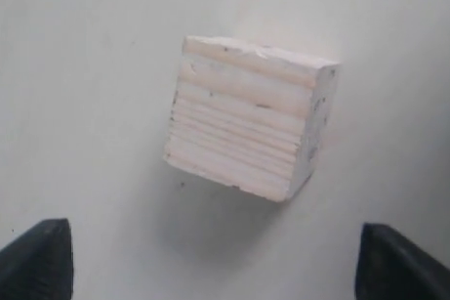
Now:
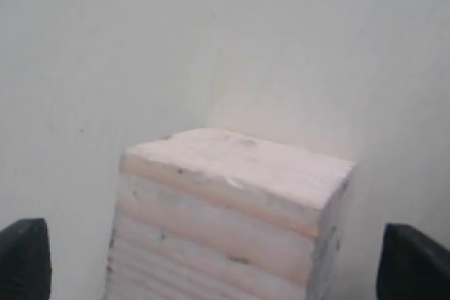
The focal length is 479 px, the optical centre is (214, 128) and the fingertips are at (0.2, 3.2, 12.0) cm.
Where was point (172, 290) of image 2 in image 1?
[215, 130]
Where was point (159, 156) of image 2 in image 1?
[210, 41]
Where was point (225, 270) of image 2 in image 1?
[253, 113]
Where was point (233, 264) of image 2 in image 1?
[259, 109]
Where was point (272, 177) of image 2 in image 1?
[286, 56]
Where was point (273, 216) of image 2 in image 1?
[287, 75]
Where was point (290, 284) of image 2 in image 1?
[295, 119]
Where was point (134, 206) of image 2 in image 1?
[191, 75]
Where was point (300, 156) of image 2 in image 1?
[302, 56]
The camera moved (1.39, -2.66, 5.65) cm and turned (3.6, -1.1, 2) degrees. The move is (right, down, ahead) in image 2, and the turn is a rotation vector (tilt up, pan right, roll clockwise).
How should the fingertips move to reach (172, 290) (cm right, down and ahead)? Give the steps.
Same point in image 1: (215, 130)
Lens distortion: small
Corrected for the turn = (215, 130) rotated by (-3.6, 1.1, -2) degrees = (225, 160)
Shift in y = 160 − 290 = -130 px
Pixels from centre = 160 − 128 = 32 px
Depth = (focal length × move down − pixels from centre × move ahead) ÷ shift = (479 × (-2.66) − 32 × 5.65) ÷ (-130) = (-1274.14 − 180.8) ÷ (-130) = -1454.94 ÷ (-130) = 11.2 cm
Right of the camera = (x − centre x) × depth ÷ focal length = (172 − 214) × 11.2 ÷ 479 = -1.0 cm
Down from the camera = (y − centre y) × depth ÷ focal length = (290 − 128) × 11.2 ÷ 479 = 3.8 cm
From the fingertips = (right, down, depth) − fingertips = (-1.0, 3.8, 11.2) − (0.2, 3.2, 12.0) = (-1.2, 0.6, -0.8) cm
Is that point where the fingertips would close? yes
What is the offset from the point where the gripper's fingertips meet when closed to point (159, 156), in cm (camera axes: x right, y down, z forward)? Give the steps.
Same point in image 1: (210, 41)
Lens distortion: small
Corrected for the turn = (210, 41) rotated by (-3.6, 1.1, -2) degrees = (217, 72)
Shift in y = 72 − 156 = -84 px
Pixels from centre = 72 − 128 = -56 px
Depth = (focal length × move down − pixels from centre × move ahead) ÷ shift = (479 × (-2.66) − (-56) × 5.65) ÷ (-84) = (-1274.14 − (-316.4)) ÷ (-84) = -957.74 ÷ (-84) = 11.4 cm
Right of the camera = (x − centre x) × depth ÷ focal length = (159 − 214) × 11.4 ÷ 479 = -1.3 cm
Down from the camera = (y − centre y) × depth ÷ focal length = (156 − 128) × 11.4 ÷ 479 = 0.7 cm
From the fingertips = (right, down, depth) − fingertips = (-1.3, 0.7, 11.4) − (0.2, 3.2, 12.0) = (-1.5, -2.5, -0.6) cm
Is that point where the fingertips would close? no
